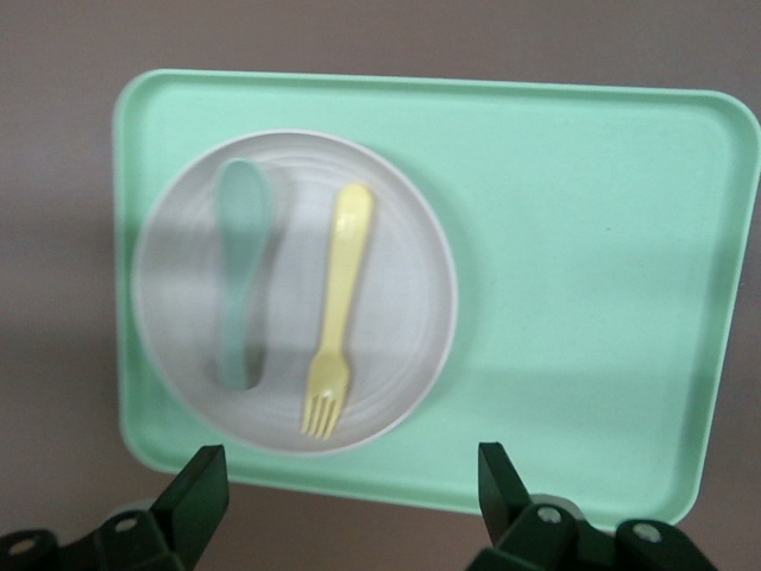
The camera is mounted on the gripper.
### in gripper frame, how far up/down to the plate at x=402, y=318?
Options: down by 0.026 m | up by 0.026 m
up by 0.026 m

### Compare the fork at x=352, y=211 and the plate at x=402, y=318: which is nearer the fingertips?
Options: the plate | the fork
the plate

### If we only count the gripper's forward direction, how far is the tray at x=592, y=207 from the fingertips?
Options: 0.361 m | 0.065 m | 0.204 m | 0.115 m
0.115 m

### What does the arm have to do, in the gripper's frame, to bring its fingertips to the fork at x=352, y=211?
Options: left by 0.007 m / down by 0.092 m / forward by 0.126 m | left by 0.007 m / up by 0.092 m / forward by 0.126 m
left by 0.007 m / up by 0.092 m / forward by 0.126 m

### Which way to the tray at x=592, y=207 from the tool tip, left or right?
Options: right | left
right

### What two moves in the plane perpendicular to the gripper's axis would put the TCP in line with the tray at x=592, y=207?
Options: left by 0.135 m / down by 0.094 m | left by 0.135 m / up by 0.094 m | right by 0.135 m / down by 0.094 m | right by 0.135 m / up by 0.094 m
right by 0.135 m / up by 0.094 m

